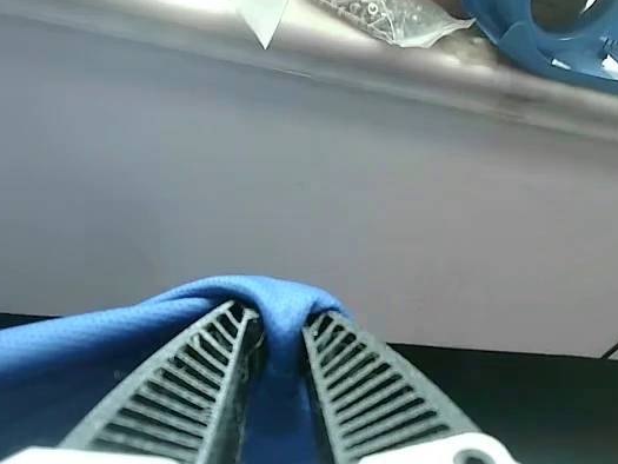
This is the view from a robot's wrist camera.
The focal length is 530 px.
Camera-to-pixel <507, 191> range? In cm, please. Format: JSON
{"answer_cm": 37.3}
Can you estimate how far pixel <228, 337> is from pixel <410, 456>? In cm, please. Format: JSON
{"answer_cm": 4.7}
Tell me the depth offset from pixel <195, 141> to pixel <256, 233>. In cm, please. Format: JSON
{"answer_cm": 5.9}
